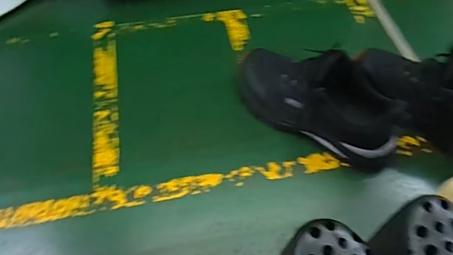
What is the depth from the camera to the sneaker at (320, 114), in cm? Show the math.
Edge pixels: (239, 63), (397, 140)
Real size parallel to the image plane ≈ 29.9 cm
Apparent size = √((397 - 239)² + (140 - 63)²) = 176 px
Focal length ≈ 400 px
Depth = focal length × real size / apparent size = 400 × 29.9 / 176 = 68.0 cm
